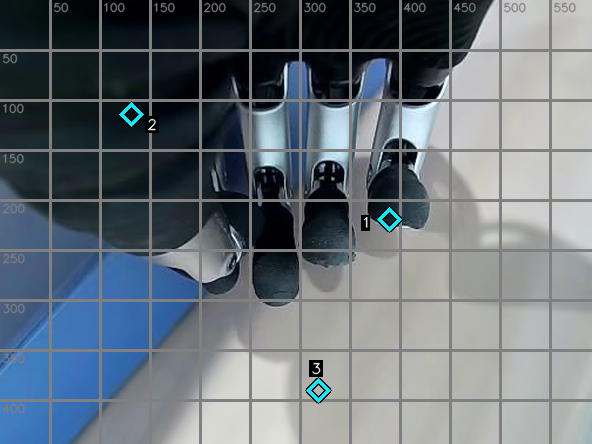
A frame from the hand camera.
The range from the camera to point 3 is 0.152 m.
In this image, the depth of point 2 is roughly 0.047 m.
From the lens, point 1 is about 0.117 m away.
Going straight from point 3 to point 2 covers 0.138 m.
